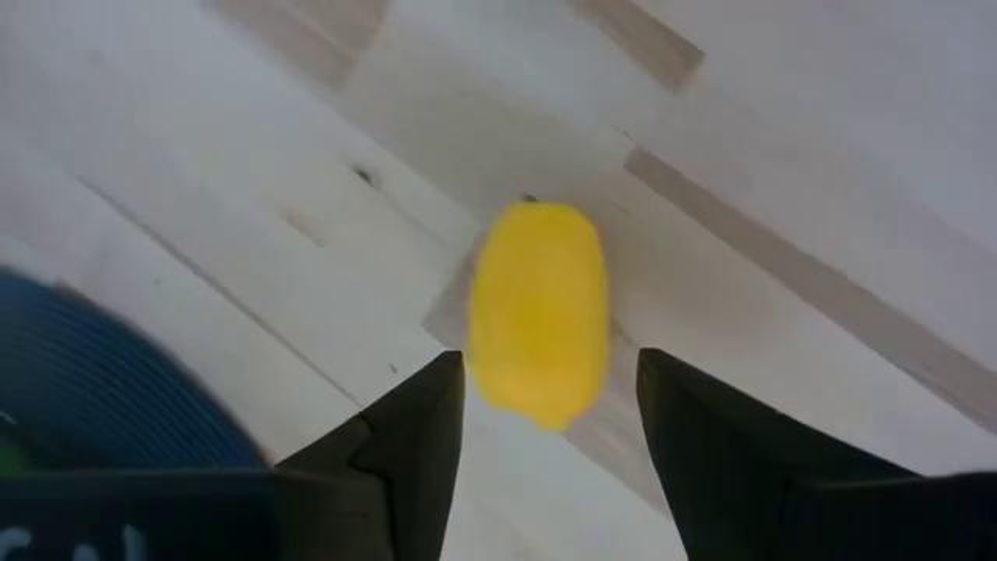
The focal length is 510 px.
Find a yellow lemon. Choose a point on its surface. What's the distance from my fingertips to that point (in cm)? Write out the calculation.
Where the fingertips would meet: pixel (550, 374), depth ≈ 11.0 cm
Yellow lemon: pixel (538, 337), depth ≈ 15.0 cm
Ahead = object depth - fingertip depth = 15.0 - 11.0 = 4.0 cm
Right of the fingertips ≈ 0.0 cm
Down from the fingertips ≈ -0.4 cm
Total distance = √(ahead² + right² + down²) = √(4.0² + 0.0² + (-0.4)²) = 4.0 cm
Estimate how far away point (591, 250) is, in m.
0.16
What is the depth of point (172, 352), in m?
0.22
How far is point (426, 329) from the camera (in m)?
0.20
